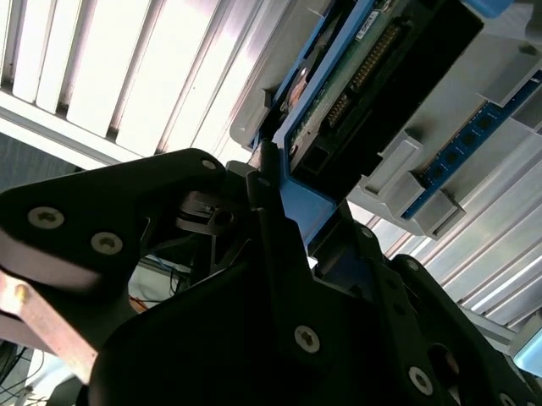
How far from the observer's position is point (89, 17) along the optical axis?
22.5 cm

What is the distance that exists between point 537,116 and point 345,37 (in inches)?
7.53

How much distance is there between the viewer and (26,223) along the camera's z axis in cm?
6.6

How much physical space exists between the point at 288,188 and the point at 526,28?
9.9 centimetres

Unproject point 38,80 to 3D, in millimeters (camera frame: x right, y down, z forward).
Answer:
(-173, -90, 249)

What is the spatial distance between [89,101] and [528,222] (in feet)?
1.309

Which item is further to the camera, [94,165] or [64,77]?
[94,165]

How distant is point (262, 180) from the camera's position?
11.9 centimetres

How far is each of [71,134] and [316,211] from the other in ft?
0.770

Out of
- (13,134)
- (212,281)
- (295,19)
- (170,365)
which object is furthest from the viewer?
(13,134)

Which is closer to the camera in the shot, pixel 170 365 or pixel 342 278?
pixel 170 365

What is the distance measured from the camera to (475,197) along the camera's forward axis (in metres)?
0.299

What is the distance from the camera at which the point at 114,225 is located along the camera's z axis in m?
0.075

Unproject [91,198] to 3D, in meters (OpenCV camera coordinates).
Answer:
(-0.042, 0.000, 0.079)

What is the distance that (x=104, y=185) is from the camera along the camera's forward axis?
3.31 inches

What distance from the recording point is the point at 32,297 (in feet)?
0.214

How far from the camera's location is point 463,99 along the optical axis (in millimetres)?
247

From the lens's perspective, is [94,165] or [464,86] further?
[94,165]

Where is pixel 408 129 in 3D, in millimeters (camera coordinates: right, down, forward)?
(107, -55, 259)

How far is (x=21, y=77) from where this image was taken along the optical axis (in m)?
0.247

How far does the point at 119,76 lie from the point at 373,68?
20.7 centimetres

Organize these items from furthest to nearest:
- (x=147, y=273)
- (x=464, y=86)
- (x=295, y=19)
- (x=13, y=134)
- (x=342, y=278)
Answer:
1. (x=147, y=273)
2. (x=13, y=134)
3. (x=464, y=86)
4. (x=295, y=19)
5. (x=342, y=278)

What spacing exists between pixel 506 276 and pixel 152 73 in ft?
1.295
